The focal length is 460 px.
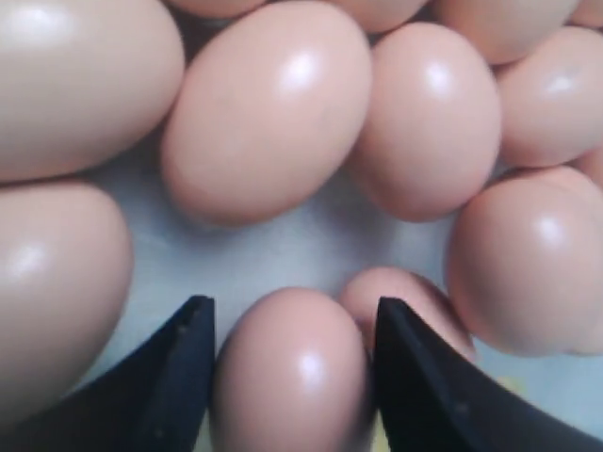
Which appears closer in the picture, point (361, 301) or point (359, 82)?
point (359, 82)

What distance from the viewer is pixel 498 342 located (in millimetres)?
129

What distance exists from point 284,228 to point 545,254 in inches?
3.10

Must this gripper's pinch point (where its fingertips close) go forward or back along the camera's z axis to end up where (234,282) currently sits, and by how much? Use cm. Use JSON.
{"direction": "forward", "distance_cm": 3.6}

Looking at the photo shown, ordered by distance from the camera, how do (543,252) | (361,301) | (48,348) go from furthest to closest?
(361,301) > (543,252) > (48,348)

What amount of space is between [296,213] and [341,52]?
69 mm

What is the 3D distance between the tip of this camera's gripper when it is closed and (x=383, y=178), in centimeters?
4.7

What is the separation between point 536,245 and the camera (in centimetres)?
11.8

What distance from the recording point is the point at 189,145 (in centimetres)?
10.0

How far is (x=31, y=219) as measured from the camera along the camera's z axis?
87 millimetres

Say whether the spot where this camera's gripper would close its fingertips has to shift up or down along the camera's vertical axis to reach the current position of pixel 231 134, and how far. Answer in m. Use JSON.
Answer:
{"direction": "up", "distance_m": 0.047}

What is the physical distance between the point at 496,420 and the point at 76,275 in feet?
0.248

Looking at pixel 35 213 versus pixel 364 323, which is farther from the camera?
pixel 364 323

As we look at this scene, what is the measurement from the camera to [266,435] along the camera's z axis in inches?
3.76

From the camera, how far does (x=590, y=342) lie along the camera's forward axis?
18.9cm

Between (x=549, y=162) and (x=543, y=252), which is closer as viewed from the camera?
(x=543, y=252)

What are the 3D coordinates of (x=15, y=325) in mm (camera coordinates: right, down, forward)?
(-51, 21, 83)

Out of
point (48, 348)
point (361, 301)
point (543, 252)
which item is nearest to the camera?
point (48, 348)

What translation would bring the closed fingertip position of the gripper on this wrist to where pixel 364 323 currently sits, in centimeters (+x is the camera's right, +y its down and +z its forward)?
(1.9, 0.2, 1.5)

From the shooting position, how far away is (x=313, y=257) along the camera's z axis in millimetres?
168

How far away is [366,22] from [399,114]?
0.023m

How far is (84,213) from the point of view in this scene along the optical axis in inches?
3.66

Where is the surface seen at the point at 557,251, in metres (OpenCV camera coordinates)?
(0.064, 0.011, 0.117)

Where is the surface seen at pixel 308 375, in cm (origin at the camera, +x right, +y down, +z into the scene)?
(0.2, 3.6, 9.9)

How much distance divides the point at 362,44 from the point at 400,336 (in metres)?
0.065

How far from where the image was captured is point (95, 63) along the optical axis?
0.258 feet

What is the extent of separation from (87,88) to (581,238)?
117 millimetres
